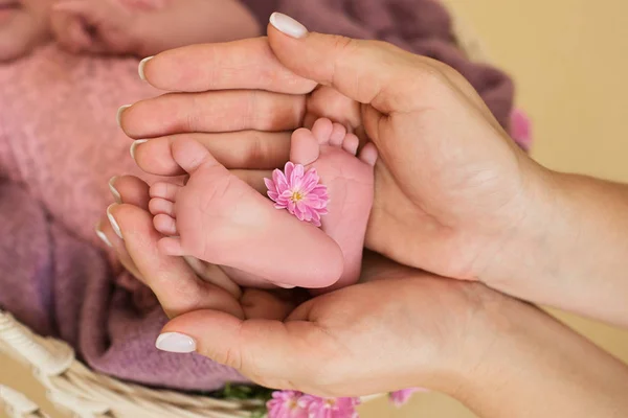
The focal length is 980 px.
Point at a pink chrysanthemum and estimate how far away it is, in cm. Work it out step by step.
Position in the image: (298, 192)
Endpoints: (273, 171), (326, 213)
Size in the image = √((326 − 273)² + (213 − 171)²) = 68 px
Physical size ≈ 2.8 cm
Distance from the camera = focal length × physical size ÷ size in the image = 980 × 2.8 ÷ 68 = 40.4 cm
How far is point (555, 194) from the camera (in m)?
0.452
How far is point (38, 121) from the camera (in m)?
0.535
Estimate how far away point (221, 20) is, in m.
0.558
